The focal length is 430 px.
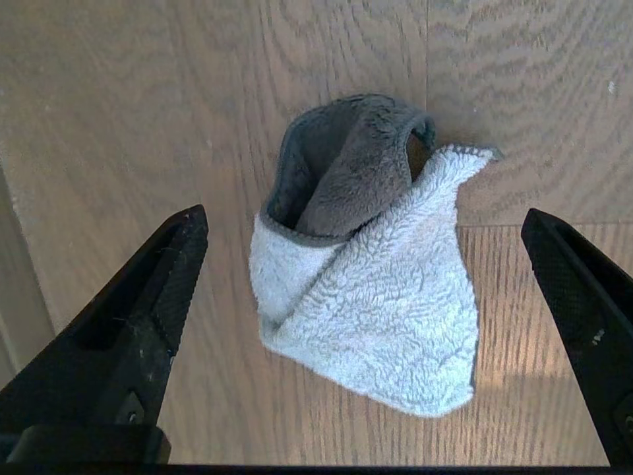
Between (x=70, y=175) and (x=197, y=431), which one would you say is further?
(x=197, y=431)

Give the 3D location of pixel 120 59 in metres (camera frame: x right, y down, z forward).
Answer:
(-0.096, -0.088, 0.216)

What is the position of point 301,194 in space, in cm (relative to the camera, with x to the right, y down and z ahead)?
(-0.6, -1.8, 18.3)

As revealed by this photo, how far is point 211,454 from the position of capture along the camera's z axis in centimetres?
30.3

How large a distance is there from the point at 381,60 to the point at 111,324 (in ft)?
0.555

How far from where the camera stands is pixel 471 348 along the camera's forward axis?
214 mm

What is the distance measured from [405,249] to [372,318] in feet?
0.116

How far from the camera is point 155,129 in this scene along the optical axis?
226 mm

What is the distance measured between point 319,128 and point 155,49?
3.59 inches

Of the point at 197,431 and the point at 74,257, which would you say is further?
the point at 197,431

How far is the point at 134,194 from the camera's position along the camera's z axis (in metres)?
0.241

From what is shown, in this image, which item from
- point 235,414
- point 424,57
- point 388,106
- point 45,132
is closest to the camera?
point 388,106

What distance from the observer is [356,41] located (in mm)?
198

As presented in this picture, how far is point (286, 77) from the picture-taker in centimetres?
20.8

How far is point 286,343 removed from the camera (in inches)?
8.10

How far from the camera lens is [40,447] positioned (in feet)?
0.200

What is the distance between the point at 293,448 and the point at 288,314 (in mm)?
141

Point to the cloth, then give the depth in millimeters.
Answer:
(370, 304), 189 millimeters
